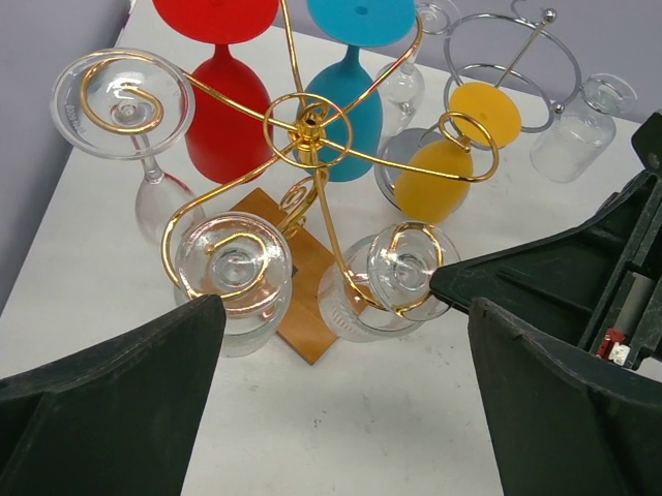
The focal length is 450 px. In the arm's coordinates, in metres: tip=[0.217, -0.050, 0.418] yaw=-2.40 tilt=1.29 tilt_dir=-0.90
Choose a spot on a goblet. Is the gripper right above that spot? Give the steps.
Goblet: pixel (120, 92)
Going straight down, the gripper lands at: (277, 400)
Error right in the picture ≈ -0.113 m
Error up in the picture ≈ 0.131 m
Picture right, in the arm's axes = (cos(yaw), sin(yaw)) = (cos(-2.40), sin(-2.40)) = (-0.737, -0.675)
Picture up, in the arm's axes = (-sin(yaw), cos(yaw)) = (0.675, -0.737)
Move = error right × picture right + error up × picture up = -0.113 × (-0.737, -0.675) + 0.131 × (0.675, -0.737) = (0.172, -0.020) m
New position = tip + move = (0.217, -0.050) + (0.172, -0.020) = (0.389, -0.070) m
Distance to move = √(0.172² + (-0.020)²) = 0.173 m
Lined up (within 0.02 m)? 0.173 ≥ 0.02, so no
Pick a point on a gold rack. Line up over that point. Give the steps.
Gold rack: pixel (322, 113)
Going straight down, the gripper lands at: (277, 400)
Error right in the picture ≈ -0.003 m
Error up in the picture ≈ 0.145 m
Picture right, in the arm's axes = (cos(yaw), sin(yaw)) = (cos(-2.40), sin(-2.40)) = (-0.737, -0.675)
Picture up, in the arm's axes = (-sin(yaw), cos(yaw)) = (0.675, -0.737)
Move = error right × picture right + error up × picture up = -0.003 × (-0.737, -0.675) + 0.145 × (0.675, -0.737) = (0.100, -0.105) m
New position = tip + move = (0.217, -0.050) + (0.100, -0.105) = (0.317, -0.155) m
Distance to move = √(0.100² + (-0.105)²) = 0.145 m
Lined up to begin with (within 0.02 m)? 0.145 ≥ 0.02, so no
